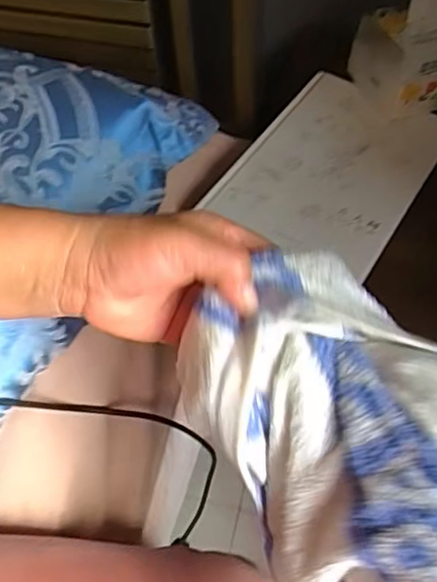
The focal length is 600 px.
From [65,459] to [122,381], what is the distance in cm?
7.9

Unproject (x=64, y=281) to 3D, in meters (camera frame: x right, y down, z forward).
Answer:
(-0.080, -0.005, 0.311)

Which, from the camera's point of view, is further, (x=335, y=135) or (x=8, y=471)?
(x=335, y=135)

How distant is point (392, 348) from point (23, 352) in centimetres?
27.5

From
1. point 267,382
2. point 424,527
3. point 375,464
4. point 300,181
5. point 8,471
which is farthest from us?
point 300,181

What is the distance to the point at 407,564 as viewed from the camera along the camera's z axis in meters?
0.242

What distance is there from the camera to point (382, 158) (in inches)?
21.97

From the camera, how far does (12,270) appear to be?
0.304 metres

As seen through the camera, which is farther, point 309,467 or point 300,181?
point 300,181

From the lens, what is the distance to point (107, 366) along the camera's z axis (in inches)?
20.43

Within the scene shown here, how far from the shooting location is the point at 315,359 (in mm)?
301

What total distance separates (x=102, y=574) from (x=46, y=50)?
49.6 cm

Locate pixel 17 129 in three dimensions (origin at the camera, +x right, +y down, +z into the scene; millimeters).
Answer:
(-162, -130, 478)

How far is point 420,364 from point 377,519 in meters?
0.076

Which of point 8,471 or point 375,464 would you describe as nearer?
point 375,464

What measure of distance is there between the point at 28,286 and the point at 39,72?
28.4 cm

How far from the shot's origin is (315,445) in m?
0.289

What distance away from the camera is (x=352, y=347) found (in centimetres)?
30.6

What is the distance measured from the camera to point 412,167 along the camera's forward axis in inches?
21.63

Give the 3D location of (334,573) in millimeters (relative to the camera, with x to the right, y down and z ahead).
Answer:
(52, 126, 272)

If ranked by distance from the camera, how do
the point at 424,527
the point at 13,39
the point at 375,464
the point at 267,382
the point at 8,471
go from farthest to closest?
the point at 13,39 > the point at 8,471 > the point at 267,382 > the point at 375,464 > the point at 424,527

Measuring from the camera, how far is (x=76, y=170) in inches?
18.99

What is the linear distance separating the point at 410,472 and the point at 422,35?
1.401 feet
